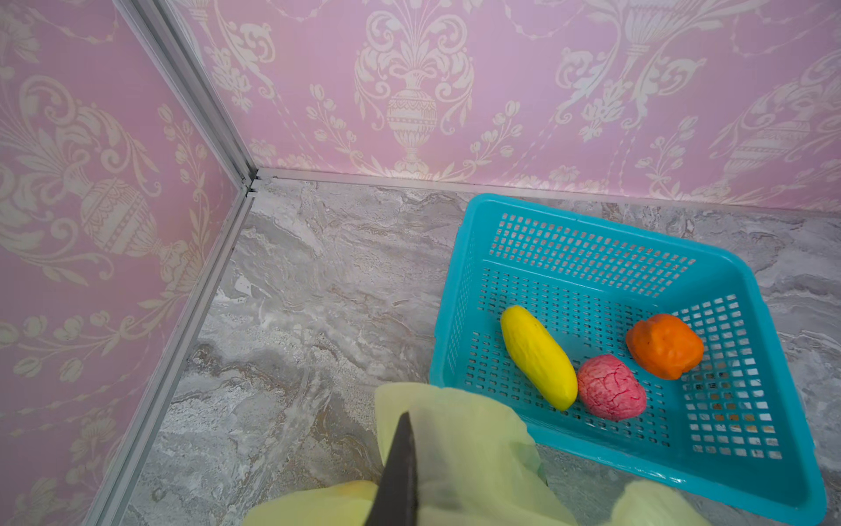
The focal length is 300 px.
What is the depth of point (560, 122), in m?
0.456
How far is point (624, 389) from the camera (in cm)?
32.9
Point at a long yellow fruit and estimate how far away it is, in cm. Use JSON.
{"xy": [535, 351], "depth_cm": 35.5}
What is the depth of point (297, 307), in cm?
42.8
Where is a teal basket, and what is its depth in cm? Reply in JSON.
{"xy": [719, 439], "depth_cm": 33.0}
